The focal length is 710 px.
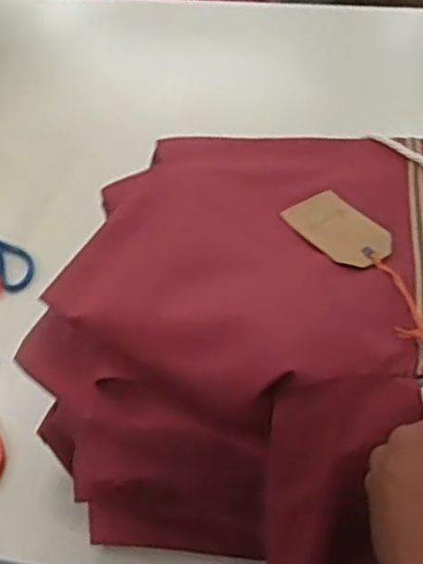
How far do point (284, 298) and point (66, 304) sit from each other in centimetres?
17.7

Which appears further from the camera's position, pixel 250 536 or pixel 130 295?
pixel 250 536

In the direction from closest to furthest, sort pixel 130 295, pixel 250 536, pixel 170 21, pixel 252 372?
1. pixel 252 372
2. pixel 130 295
3. pixel 250 536
4. pixel 170 21

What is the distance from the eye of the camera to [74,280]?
1.965ft

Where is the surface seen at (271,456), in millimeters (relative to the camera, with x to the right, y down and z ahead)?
(44, 129, 522)

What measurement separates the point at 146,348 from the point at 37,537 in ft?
0.948

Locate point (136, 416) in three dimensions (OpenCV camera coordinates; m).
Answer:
(-0.059, 0.105, 0.548)

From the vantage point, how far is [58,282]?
603mm

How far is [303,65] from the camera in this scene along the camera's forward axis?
1.564 m

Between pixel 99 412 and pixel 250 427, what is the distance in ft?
0.410

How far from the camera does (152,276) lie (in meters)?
0.578

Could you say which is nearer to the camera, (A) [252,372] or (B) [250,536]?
(A) [252,372]

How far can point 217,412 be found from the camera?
0.519 metres

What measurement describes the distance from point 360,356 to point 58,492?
1.251 feet

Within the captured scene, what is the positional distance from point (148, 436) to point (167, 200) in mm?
222

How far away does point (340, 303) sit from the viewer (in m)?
0.570

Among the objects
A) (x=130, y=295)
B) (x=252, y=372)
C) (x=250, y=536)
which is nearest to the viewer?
(x=252, y=372)

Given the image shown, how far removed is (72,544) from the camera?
0.693 meters

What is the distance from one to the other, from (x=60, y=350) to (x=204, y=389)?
13.1 centimetres

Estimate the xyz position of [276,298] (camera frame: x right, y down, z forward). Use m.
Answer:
(0.050, 0.013, 0.557)

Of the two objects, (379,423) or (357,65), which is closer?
(379,423)

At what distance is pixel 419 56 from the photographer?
58.91 inches

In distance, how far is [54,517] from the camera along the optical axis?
71.6 centimetres
